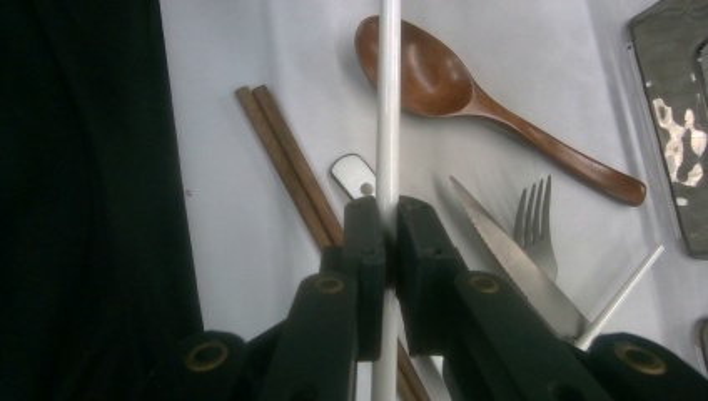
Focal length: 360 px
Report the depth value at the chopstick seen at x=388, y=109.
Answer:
9.4 cm
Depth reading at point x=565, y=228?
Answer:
20.0 cm
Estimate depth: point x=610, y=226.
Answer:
20.6 cm
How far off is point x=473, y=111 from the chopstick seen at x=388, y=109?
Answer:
10.5 cm
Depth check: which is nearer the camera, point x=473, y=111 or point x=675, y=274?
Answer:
point x=473, y=111
